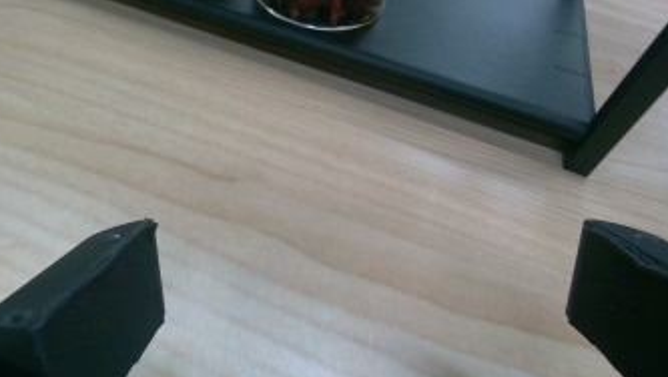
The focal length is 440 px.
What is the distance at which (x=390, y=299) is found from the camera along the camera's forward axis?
12.5 centimetres

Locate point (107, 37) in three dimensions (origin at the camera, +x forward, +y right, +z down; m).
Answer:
(0.186, -0.096, -0.064)

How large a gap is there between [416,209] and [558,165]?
0.229 ft

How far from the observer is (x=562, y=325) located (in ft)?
0.420

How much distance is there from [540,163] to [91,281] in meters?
0.165

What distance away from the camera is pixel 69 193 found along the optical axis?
0.132 m

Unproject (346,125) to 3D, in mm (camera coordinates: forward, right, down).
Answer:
(172, 5, -25)

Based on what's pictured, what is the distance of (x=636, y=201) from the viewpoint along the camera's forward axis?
6.66 inches

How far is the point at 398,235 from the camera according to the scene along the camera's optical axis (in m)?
0.141

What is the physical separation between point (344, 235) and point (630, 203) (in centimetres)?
11.6

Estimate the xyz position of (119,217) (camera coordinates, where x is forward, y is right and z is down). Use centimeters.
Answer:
(12.9, -6.4, 0.9)

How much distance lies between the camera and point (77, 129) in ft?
0.490

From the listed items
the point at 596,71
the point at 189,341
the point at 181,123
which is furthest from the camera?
the point at 596,71

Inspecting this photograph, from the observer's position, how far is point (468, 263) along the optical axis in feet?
0.452

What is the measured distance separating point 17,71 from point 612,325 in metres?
0.203

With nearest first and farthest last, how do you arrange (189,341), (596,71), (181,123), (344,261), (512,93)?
(189,341) → (344,261) → (181,123) → (512,93) → (596,71)

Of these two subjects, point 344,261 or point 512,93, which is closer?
point 344,261

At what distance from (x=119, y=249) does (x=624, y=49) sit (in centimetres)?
28.7

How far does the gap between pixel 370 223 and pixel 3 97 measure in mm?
137

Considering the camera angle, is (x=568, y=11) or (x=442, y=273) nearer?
(x=442, y=273)

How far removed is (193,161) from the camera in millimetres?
148

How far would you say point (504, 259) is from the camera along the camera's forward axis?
0.141 meters
